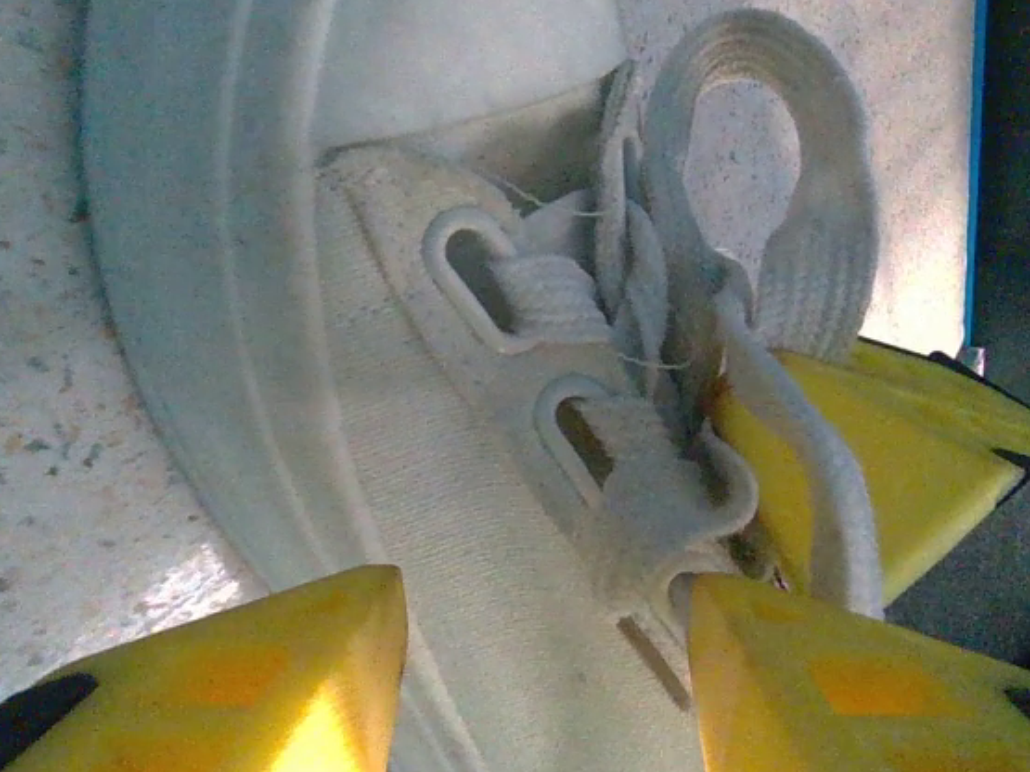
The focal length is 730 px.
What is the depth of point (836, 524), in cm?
9.7
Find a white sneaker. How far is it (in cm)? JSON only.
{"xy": [385, 362], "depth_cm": 10.5}
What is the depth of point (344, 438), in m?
0.106
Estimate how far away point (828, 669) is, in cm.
7.0
